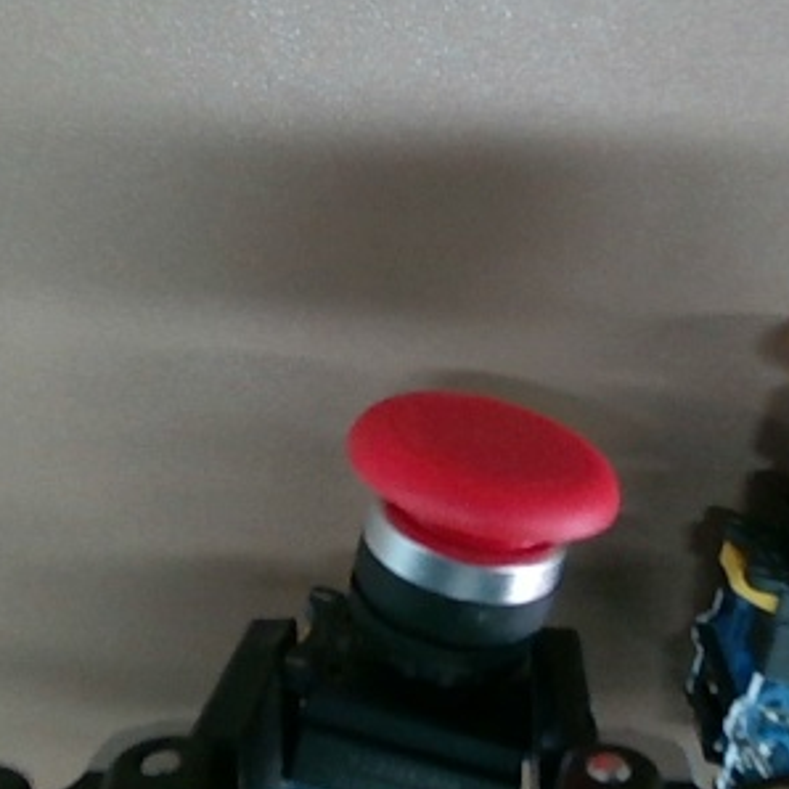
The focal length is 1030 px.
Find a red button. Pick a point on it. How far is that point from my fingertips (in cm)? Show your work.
Where the fingertips would meet: at (418, 689), depth ≈ 16.4 cm
Red button: at (488, 483), depth ≈ 13.6 cm
Ahead = object depth - fingertip depth = 13.6 - 16.4 = -2.8 cm
Right of the fingertips ≈ 1.1 cm
Down from the fingertips ≈ -3.8 cm
Total distance = sqrt(ahead^2 + right^2 + down^2) = sqrt((-2.8)^2 + 1.1^2 + (-3.8)^2) = 4.8 cm
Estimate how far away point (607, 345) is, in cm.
18.3
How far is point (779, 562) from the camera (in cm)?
17.2
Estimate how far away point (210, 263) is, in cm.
17.9
